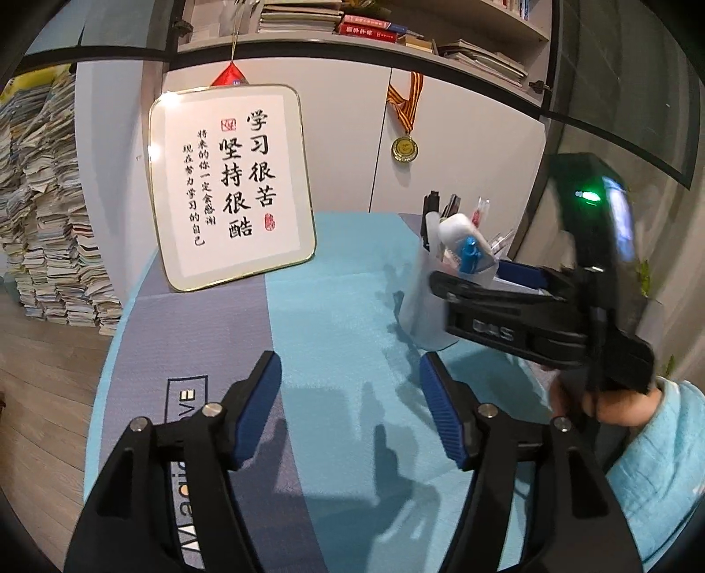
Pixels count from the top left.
* **farther from viewpoint the medal at (404, 148) vs the point at (296, 113):** the medal at (404, 148)
* **point-to-point distance the framed calligraphy board at (229, 185)–the medal at (404, 148):** 44.8 centimetres
* **camera range to the framed calligraphy board at (229, 185):** 26.9 centimetres
